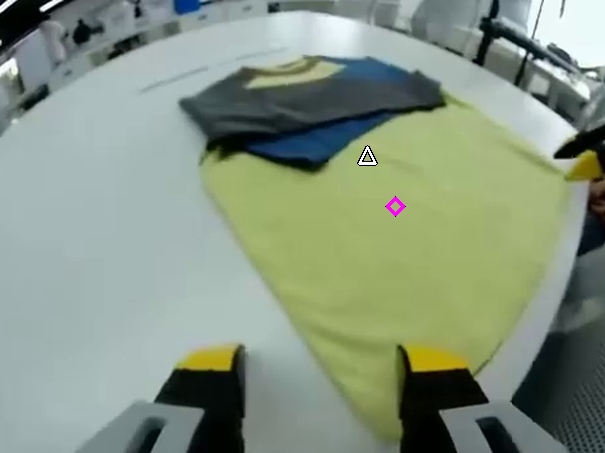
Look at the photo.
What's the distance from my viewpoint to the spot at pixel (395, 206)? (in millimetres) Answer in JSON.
{"answer_mm": 181}
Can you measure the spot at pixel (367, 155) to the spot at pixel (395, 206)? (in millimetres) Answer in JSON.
{"answer_mm": 59}
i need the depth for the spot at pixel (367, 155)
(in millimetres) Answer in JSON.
{"answer_mm": 217}
